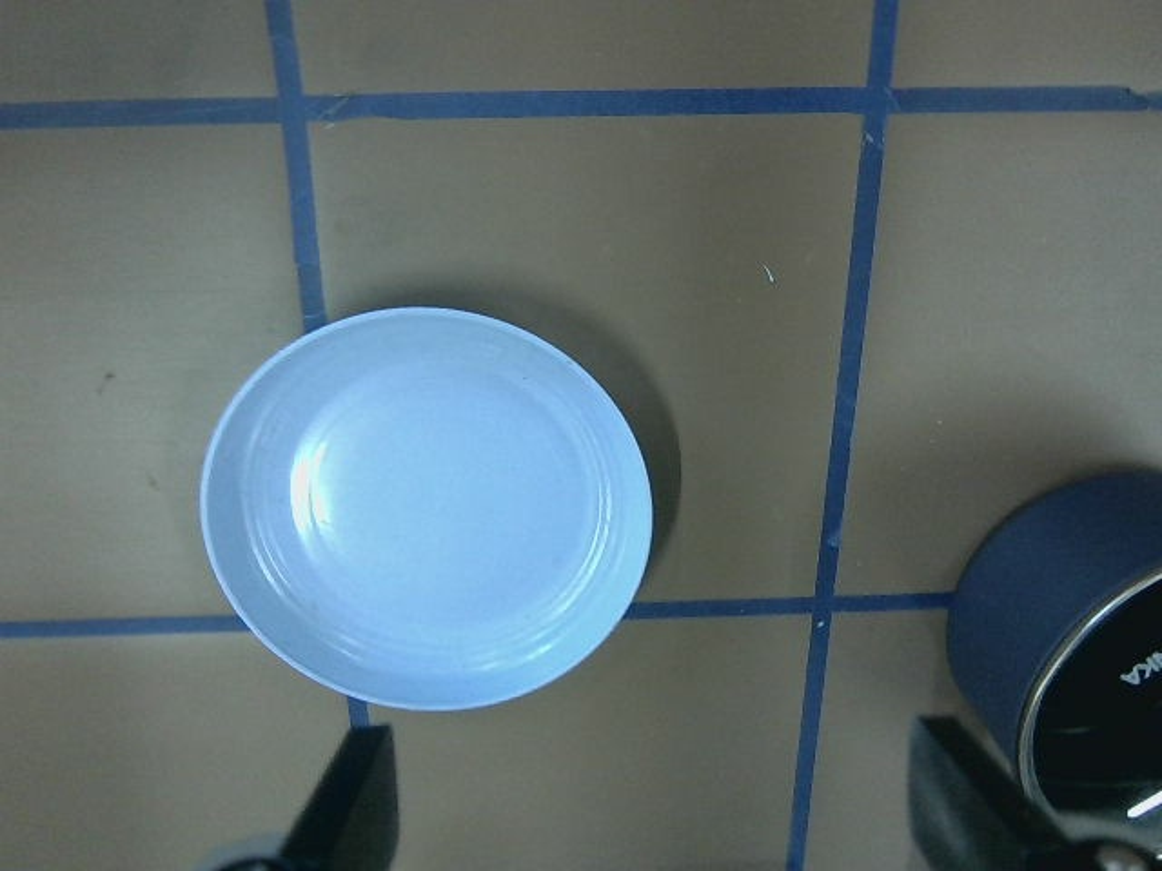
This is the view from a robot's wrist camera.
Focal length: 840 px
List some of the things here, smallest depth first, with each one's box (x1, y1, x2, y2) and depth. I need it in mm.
1. dark blue cylindrical container: [948, 470, 1162, 818], 352 mm
2. light blue plate: [202, 308, 652, 710], 400 mm

